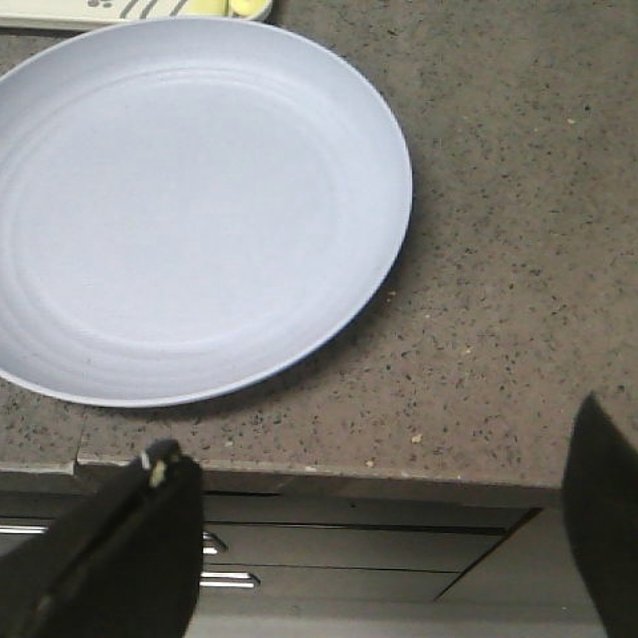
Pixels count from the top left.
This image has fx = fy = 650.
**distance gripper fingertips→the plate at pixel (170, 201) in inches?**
about 10.1 inches

